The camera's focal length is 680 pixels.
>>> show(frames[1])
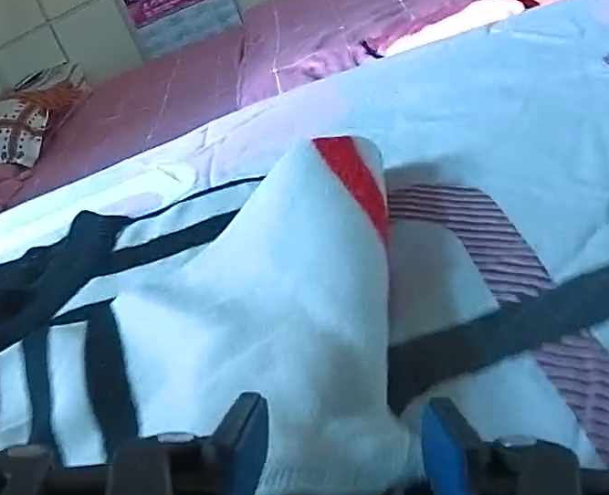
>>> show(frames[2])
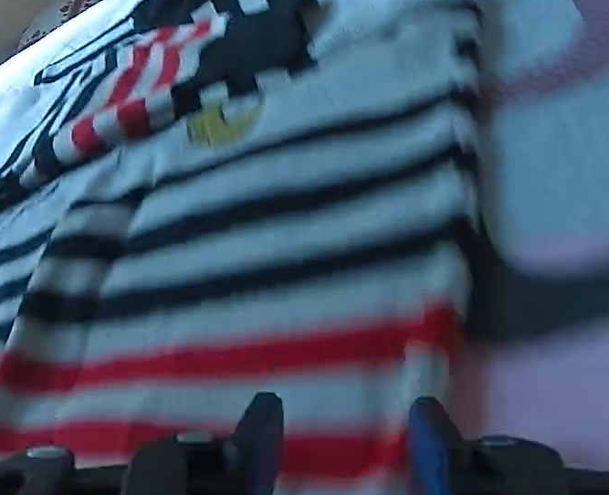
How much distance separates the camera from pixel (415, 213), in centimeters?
24.4 cm
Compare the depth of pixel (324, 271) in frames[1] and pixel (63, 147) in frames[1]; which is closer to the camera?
pixel (324, 271) in frames[1]
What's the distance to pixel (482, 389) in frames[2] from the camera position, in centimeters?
19.2 cm
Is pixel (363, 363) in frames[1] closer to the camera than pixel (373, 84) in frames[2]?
yes
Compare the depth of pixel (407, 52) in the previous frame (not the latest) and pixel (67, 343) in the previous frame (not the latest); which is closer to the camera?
pixel (67, 343) in the previous frame (not the latest)
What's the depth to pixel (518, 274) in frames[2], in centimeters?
21.2 cm
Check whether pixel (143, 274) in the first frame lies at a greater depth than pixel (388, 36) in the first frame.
no
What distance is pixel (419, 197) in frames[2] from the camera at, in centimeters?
24.7 cm
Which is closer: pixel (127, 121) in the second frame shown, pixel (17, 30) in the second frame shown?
pixel (127, 121) in the second frame shown
